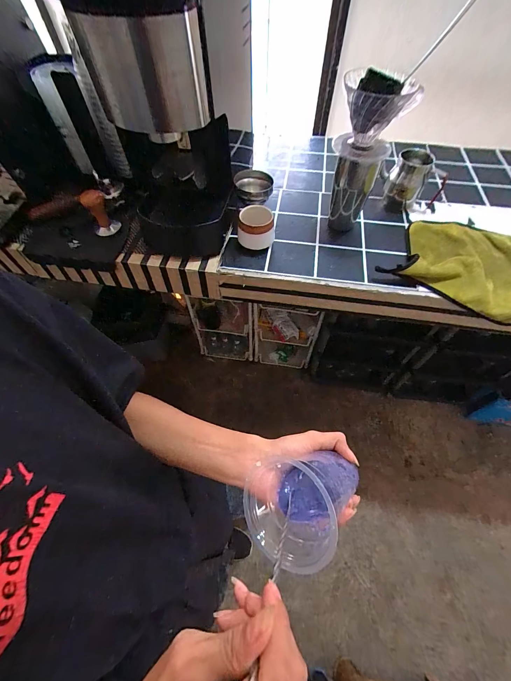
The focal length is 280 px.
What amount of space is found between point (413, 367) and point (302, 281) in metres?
0.88

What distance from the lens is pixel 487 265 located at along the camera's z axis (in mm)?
550

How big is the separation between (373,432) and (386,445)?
0.250ft

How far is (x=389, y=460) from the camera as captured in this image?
4.166 ft

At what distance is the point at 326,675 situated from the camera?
887mm

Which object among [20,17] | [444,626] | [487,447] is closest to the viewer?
[20,17]

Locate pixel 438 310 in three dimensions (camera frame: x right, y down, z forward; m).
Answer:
(0.362, -0.059, 0.551)

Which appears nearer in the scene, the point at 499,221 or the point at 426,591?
the point at 499,221

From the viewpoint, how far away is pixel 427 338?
41.79 inches

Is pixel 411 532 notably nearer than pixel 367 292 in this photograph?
No

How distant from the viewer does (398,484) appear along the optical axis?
1.21 metres

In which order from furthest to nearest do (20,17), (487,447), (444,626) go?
(487,447)
(444,626)
(20,17)

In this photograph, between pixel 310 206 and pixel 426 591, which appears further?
pixel 426 591

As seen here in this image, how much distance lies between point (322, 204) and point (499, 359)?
0.98m

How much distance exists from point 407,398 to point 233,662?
1.45m

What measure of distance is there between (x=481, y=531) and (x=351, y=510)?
1300 mm

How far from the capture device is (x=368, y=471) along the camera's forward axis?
1.24 metres

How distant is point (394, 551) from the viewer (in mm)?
1082

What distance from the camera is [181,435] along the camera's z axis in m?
0.34

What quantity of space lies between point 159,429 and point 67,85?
665 mm

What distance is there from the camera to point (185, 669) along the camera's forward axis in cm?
14.8

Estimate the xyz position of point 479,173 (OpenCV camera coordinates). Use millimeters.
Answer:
(584, -436, 725)

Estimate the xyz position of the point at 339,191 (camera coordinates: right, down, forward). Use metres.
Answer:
(0.175, -0.309, 0.577)
